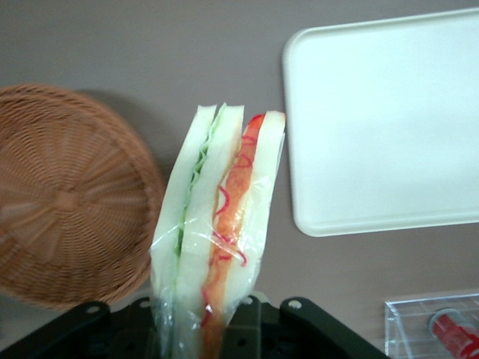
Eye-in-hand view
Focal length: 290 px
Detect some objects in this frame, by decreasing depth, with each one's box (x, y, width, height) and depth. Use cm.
- clear plastic container: [385, 293, 94, 66]; 45.7 cm
- red bottle: [429, 308, 50, 51]; 40.6 cm
- brown wicker basket: [0, 85, 165, 225]; 39.3 cm
- white tray: [283, 9, 196, 228]; 37.4 cm

